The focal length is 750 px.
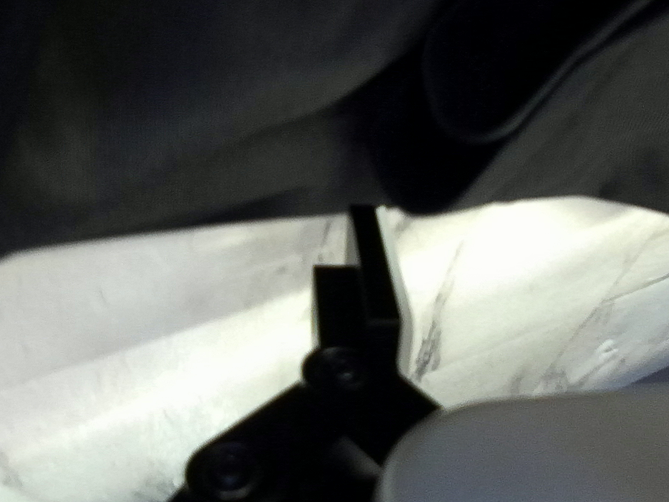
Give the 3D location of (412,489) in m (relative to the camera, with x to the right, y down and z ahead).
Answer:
(0.007, 0.022, 0.071)

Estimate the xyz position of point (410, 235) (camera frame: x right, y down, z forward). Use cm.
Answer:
(2.1, -0.5, 21.6)

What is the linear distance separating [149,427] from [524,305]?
156 millimetres

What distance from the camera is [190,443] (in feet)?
0.838

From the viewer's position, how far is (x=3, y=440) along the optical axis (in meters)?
0.196

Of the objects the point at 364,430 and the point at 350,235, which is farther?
the point at 350,235

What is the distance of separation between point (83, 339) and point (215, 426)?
0.286ft

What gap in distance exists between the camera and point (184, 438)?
25.0cm

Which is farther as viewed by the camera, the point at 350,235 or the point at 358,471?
the point at 350,235

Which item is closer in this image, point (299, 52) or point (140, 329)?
point (299, 52)

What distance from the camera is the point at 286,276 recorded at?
0.656ft

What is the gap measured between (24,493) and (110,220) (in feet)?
0.445

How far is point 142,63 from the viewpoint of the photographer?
0.103 meters

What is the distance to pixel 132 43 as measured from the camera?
0.330ft

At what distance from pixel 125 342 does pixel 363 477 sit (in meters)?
0.108

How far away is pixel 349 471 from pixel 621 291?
11.10 inches

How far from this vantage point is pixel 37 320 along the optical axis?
0.536ft

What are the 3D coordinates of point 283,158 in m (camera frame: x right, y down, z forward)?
(-0.010, -0.018, 0.141)

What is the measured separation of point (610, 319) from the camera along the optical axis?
0.382 metres

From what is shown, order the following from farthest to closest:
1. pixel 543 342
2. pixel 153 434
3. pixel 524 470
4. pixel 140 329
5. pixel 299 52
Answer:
pixel 543 342 → pixel 153 434 → pixel 140 329 → pixel 299 52 → pixel 524 470

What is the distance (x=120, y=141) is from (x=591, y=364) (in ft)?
1.246

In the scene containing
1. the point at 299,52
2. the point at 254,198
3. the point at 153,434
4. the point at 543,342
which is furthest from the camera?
the point at 543,342

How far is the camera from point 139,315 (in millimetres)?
182
